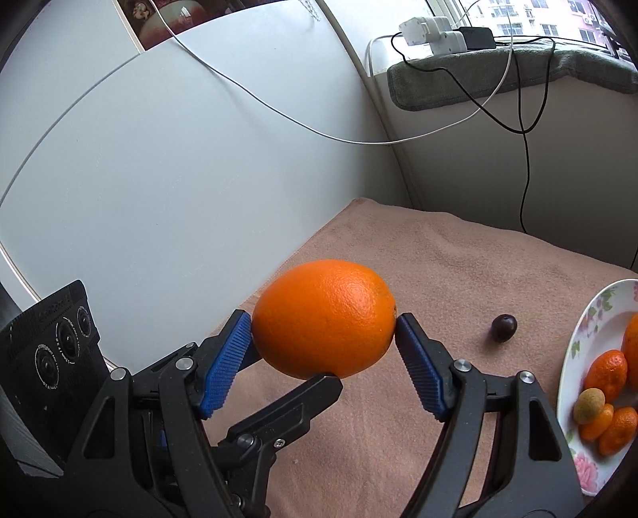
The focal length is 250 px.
Input: Would a depth camera at this viewpoint give the small dark fruit at pixel x=504, y=327 a greater depth reading than the orange at pixel x=325, y=318?
Output: yes
Input: To tow the towel at pixel x=438, y=279 further from the centre of the photo, which side of it should the rope be tied to, right or left?
Output: right
Input: To shift a zoomed-in viewing window from the orange at pixel x=325, y=318 over to the small dark fruit at pixel x=504, y=327, would the window move left or right?
Output: right
Input: If the orange at pixel x=325, y=318 started tipping sideways toward the small dark fruit at pixel x=504, y=327, which side of the orange at pixel x=325, y=318, left or right as the camera sees it, would need a brace?
Output: right
